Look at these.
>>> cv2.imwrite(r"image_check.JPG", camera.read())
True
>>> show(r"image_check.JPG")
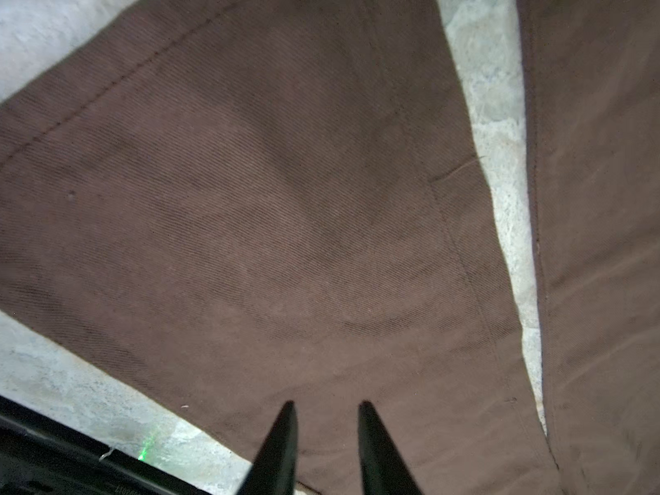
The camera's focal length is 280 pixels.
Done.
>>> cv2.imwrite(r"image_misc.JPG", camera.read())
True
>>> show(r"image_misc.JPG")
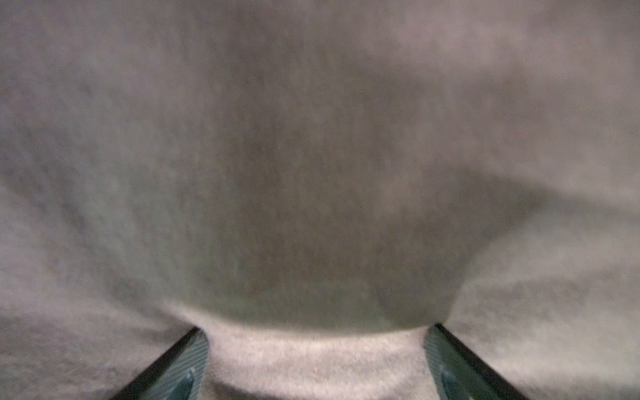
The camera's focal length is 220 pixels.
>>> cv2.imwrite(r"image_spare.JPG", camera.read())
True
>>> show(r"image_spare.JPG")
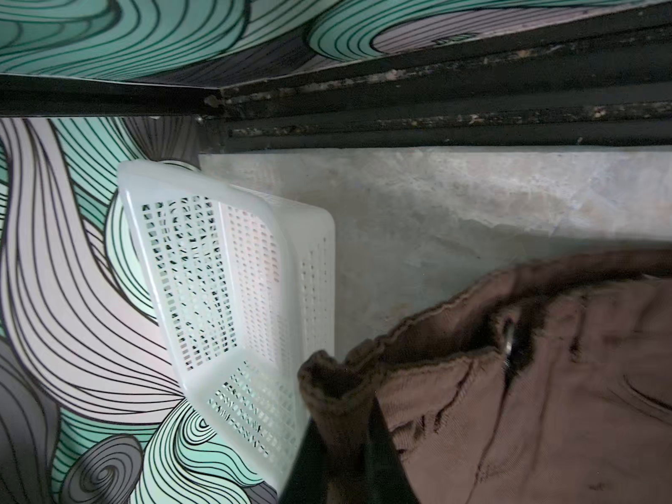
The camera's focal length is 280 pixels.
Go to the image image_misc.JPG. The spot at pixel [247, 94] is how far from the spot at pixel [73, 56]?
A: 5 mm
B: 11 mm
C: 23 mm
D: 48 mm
D
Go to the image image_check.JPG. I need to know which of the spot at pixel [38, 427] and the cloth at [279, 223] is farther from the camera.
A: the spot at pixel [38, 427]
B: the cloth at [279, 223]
A
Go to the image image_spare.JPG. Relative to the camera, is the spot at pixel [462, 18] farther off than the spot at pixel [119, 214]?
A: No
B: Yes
A
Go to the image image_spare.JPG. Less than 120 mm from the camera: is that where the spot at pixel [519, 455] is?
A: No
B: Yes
A
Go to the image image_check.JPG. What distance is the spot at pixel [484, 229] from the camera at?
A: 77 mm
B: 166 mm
B
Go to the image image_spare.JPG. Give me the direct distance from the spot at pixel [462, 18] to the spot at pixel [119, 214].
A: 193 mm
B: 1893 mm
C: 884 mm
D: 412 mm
D
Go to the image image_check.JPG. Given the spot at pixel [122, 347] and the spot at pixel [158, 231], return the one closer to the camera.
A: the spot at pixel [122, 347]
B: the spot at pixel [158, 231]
B
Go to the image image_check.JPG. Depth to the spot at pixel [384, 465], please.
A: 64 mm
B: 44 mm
A
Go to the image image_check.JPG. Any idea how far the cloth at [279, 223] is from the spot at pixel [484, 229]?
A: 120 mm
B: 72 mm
A
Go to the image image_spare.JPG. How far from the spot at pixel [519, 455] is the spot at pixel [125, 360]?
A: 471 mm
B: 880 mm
A
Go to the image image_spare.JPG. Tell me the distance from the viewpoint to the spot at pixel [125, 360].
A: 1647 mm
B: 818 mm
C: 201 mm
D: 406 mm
D
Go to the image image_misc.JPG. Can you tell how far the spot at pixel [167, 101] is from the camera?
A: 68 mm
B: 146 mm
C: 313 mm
A
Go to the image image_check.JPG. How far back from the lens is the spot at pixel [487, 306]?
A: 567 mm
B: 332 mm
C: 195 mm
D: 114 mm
C
